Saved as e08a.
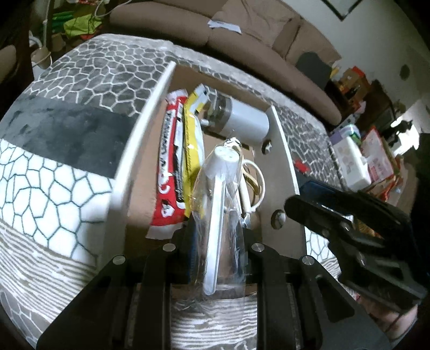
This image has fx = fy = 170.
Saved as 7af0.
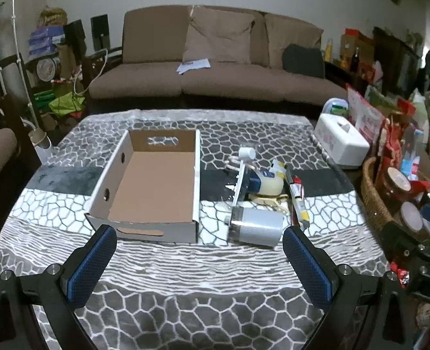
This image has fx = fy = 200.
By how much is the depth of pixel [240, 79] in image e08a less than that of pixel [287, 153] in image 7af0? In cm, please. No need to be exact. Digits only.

13

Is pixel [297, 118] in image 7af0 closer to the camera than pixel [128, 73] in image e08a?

No.

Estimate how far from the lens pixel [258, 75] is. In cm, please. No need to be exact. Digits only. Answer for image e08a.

84

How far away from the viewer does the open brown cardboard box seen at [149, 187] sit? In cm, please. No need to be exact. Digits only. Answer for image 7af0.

40

